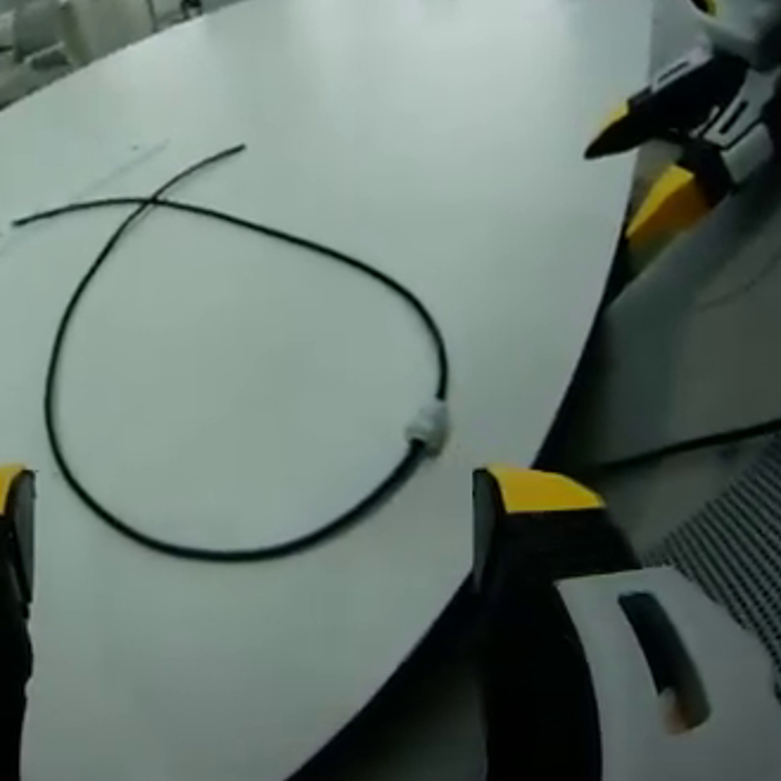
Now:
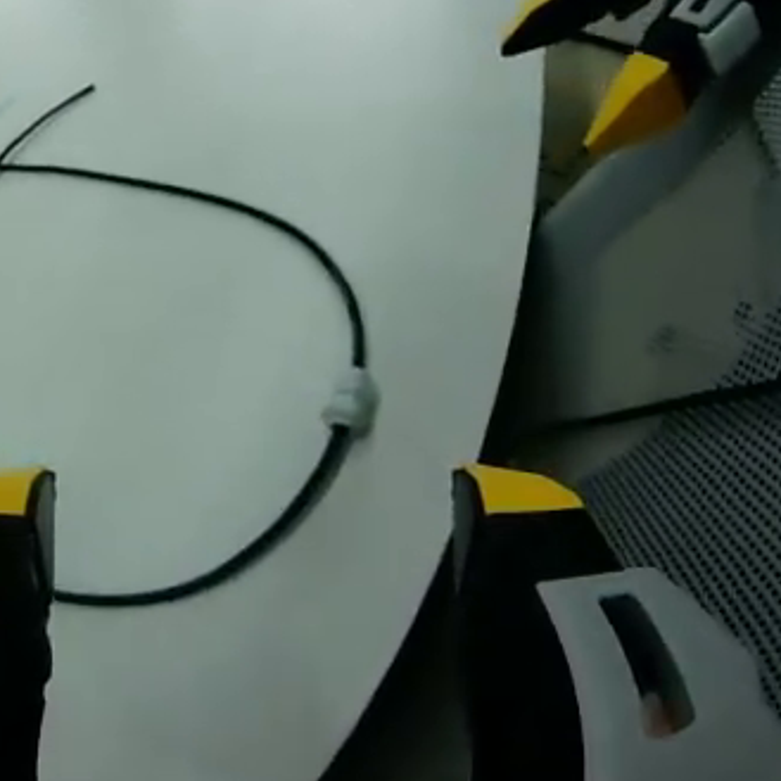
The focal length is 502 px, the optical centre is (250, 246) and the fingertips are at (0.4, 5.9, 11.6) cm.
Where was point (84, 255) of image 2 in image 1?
[225, 286]
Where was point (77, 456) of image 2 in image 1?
[193, 443]
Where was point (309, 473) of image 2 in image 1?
[387, 475]
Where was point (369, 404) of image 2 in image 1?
[444, 430]
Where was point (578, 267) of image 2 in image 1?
[643, 332]
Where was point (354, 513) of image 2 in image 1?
[417, 511]
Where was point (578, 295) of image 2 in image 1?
[640, 355]
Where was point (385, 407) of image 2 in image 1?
[457, 433]
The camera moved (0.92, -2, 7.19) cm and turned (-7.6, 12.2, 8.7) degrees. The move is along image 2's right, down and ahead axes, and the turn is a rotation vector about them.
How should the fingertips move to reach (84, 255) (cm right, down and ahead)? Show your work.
Same point in image 1: (225, 286)
Lens distortion: too large to triangulate
Depth ≈ 34.9 cm
Right of the camera ≈ -12.0 cm
Down from the camera ≈ 0.6 cm
Offset = (right, down, depth) - fingertips = (-12.0, 0.6, 34.9) - (0.4, 5.9, 11.6) = (-12.4, -5.3, 23.3) cm
Between the fingers? no
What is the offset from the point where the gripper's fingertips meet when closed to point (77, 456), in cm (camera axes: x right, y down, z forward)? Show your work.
Same point in image 1: (193, 443)
Lens distortion: too large to triangulate
Depth ≈ 24.9 cm
Right of the camera ≈ -9.6 cm
Down from the camera ≈ 11.7 cm
Offset = (right, down, depth) - fingertips = (-9.6, 11.7, 24.9) - (0.4, 5.9, 11.6) = (-10.0, 5.8, 13.3) cm
Between the fingers? no
